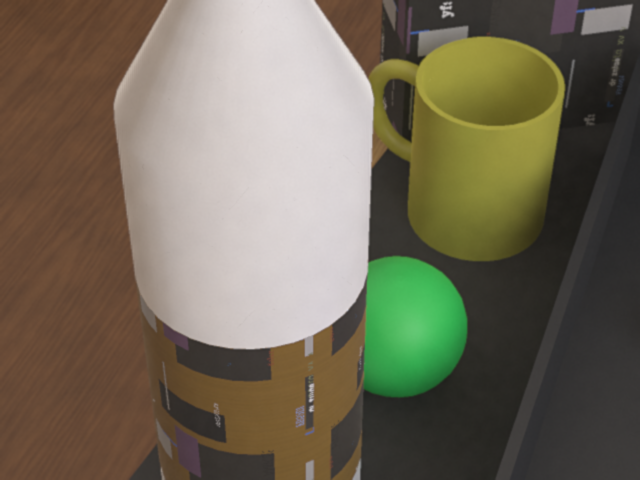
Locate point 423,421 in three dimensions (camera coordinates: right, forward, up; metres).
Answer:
(0.049, 0.676, -0.087)

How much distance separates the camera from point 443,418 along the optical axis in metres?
0.68

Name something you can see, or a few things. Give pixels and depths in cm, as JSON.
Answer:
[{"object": "ball", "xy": [410, 327], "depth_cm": 64.1}]

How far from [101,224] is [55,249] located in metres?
0.07

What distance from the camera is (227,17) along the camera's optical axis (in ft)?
1.42

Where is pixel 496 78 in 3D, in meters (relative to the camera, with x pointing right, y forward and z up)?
(0.094, 0.753, 0.086)

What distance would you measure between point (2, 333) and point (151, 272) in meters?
1.36

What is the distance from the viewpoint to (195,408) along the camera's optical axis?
53.7 cm

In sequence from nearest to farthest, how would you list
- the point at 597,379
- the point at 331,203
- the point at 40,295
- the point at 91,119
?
the point at 331,203 < the point at 597,379 < the point at 40,295 < the point at 91,119

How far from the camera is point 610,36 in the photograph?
2.572ft

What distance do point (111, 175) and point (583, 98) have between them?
1287 millimetres

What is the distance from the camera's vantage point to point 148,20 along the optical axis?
2.28m

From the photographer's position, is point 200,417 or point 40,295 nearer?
point 200,417

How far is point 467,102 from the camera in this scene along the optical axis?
766 millimetres

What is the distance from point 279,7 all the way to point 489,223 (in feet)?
1.04

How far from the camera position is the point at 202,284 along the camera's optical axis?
484mm

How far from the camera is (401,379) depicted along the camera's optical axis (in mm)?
649

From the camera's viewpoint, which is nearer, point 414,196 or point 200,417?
point 200,417
